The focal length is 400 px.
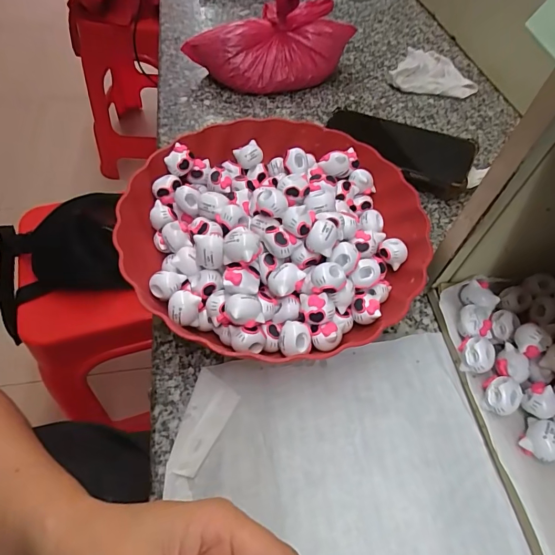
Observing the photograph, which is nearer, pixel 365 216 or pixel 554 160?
pixel 554 160

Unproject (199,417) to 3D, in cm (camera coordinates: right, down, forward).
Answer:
(-5.2, 9.4, 27.1)

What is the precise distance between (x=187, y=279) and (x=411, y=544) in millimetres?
225

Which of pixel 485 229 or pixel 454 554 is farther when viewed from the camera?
pixel 485 229

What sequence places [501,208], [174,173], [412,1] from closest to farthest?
[501,208] → [174,173] → [412,1]

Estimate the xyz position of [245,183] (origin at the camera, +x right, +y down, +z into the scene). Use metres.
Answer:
(-0.028, -0.082, 0.351)

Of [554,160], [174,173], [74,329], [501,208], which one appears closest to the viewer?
[554,160]

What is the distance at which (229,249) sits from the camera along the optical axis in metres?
0.272

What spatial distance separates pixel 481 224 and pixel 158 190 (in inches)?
9.95

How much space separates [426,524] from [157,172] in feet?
1.070

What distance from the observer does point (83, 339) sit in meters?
0.598

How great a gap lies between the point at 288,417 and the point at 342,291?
9.5 cm

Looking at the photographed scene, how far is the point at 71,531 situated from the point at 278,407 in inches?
5.53

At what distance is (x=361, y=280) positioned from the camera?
0.998 ft

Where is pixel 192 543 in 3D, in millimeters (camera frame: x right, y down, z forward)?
(-34, 108, 163)

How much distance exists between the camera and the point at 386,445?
0.895 ft

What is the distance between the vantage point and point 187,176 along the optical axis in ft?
1.188

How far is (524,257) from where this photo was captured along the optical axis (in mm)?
307

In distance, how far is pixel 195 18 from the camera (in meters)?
0.623

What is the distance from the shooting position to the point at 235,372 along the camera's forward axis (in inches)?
11.51

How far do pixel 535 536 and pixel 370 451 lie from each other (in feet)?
0.339

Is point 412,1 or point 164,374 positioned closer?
point 164,374

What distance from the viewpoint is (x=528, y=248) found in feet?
0.972
